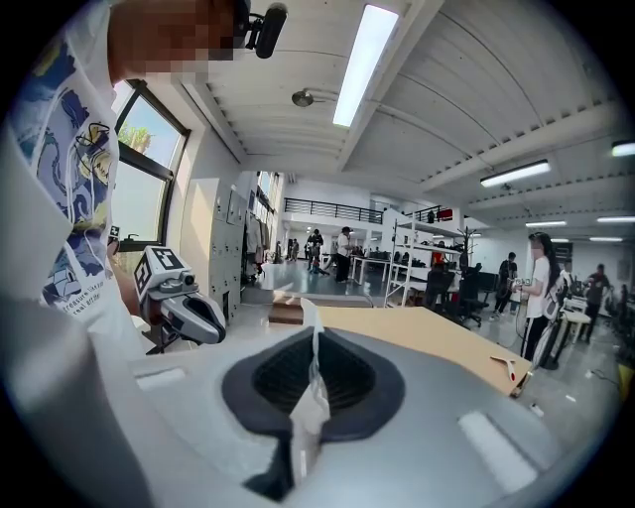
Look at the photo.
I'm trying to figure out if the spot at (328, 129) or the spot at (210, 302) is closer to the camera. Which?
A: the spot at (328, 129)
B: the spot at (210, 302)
B

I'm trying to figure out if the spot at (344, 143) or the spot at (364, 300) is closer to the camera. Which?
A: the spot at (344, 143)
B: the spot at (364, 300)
A

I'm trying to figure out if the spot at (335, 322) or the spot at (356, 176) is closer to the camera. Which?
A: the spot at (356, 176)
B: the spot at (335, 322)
B

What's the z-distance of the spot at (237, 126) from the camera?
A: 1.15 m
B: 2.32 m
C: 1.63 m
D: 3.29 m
C

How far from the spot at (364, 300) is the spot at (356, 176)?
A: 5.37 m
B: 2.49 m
B

